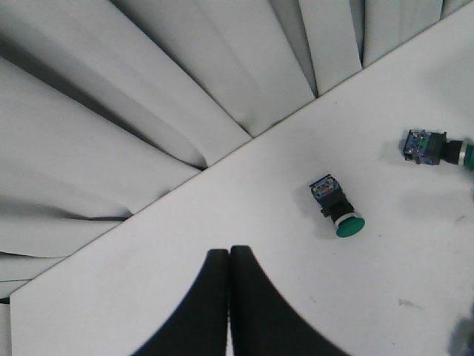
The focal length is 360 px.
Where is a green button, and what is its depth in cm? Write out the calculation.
Location: (351, 225)
Endpoints: (336, 233), (364, 219)
Apparent span = √((364 − 336)² + (233 − 219)²) = 31 px
Physical span ≈ 3.8 cm
Distance from the camera = focal length × physical span ÷ apparent span = 360 × 3.8 ÷ 31 = 44.1 cm
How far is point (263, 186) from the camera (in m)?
0.547
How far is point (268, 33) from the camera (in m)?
0.388
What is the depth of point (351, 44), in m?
0.467
